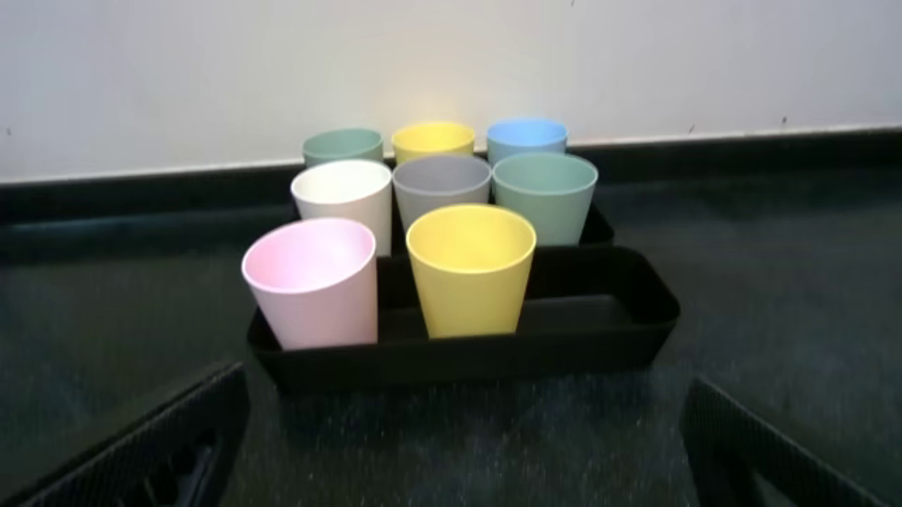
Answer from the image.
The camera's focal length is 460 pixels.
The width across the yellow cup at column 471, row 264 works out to 6.4 cm.
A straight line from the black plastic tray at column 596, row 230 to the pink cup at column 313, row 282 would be 22.4 cm long.
